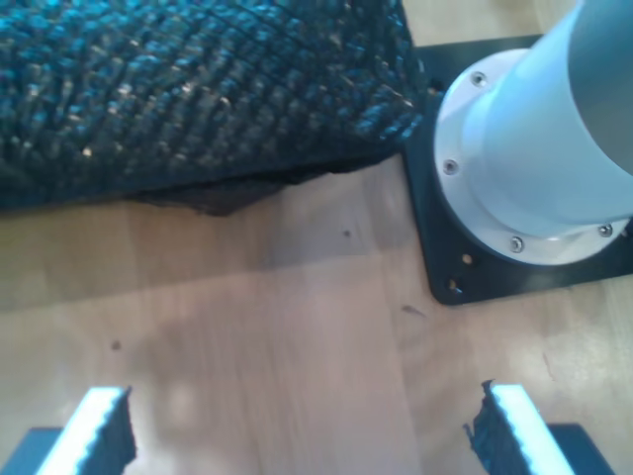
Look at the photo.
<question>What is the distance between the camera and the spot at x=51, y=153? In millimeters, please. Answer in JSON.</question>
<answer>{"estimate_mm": 216}</answer>
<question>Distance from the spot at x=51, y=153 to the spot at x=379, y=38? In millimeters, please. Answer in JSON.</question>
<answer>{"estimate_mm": 130}</answer>
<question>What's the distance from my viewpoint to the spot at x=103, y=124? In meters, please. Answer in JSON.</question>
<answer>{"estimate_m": 0.218}</answer>
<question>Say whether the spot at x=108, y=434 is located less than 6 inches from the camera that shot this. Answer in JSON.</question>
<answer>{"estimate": true}</answer>
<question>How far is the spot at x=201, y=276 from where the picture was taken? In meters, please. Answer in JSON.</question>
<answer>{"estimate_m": 0.312}</answer>
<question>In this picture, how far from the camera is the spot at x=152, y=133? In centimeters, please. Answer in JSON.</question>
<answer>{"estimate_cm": 22.1}</answer>
